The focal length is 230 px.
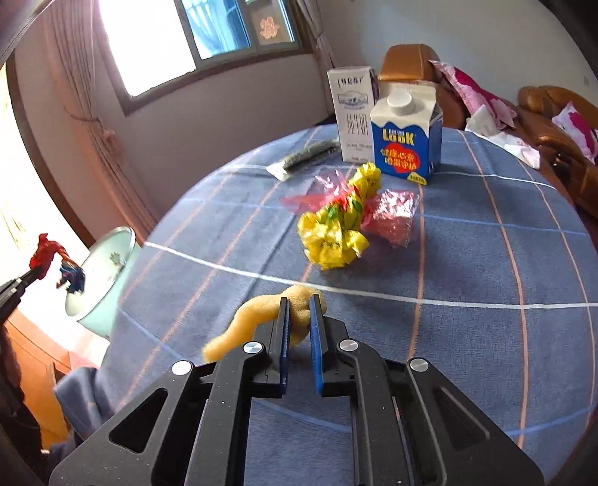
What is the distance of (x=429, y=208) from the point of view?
0.200 metres

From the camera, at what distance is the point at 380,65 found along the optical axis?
1710mm

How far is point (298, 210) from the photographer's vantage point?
0.246m

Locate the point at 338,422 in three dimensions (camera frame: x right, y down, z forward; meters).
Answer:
(0.024, 0.099, 0.099)

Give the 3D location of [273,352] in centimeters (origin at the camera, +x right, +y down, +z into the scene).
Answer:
(-0.8, 3.9, 7.7)

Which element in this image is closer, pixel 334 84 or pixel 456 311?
pixel 456 311

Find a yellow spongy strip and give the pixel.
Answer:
[258, 318]

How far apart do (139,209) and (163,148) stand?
39.0cm

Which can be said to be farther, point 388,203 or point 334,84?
point 334,84

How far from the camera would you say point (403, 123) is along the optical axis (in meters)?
0.200

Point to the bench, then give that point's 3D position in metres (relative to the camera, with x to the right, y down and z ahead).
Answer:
[467,299], at (0.122, 0.039, 0.128)

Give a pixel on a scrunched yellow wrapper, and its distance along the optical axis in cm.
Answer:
(336,228), 16.0 cm

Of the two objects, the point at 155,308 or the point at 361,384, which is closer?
the point at 361,384

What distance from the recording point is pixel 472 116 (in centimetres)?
72.8

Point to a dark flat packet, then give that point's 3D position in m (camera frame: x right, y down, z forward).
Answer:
[307,153], at (0.016, -0.131, 0.313)

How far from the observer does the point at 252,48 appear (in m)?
1.286

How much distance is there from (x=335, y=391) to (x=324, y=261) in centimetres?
10.4

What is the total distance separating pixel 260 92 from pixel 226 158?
596 mm

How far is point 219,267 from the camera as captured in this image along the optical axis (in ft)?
0.699

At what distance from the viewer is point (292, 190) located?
10.89 inches

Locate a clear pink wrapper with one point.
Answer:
[392, 217]

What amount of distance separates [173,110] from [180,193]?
51.4 cm

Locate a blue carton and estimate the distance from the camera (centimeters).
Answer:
[407,138], 20.9 centimeters
